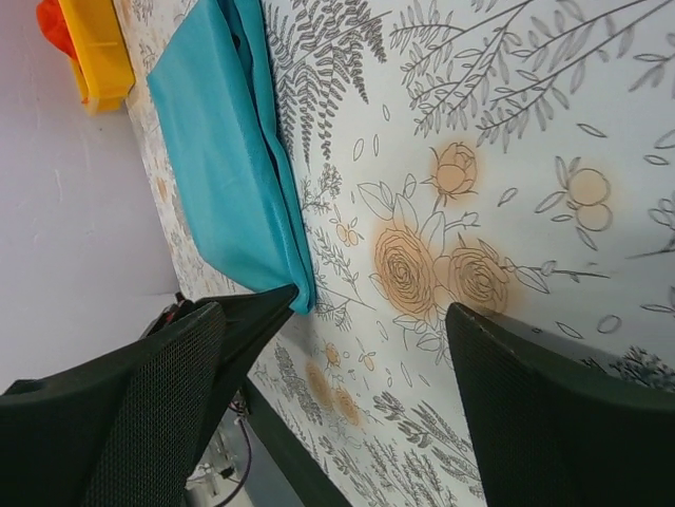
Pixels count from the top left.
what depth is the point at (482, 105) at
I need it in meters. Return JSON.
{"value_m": 0.123}
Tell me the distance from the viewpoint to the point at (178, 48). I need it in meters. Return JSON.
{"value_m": 0.296}
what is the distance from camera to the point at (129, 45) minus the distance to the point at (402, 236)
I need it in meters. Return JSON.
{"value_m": 0.373}
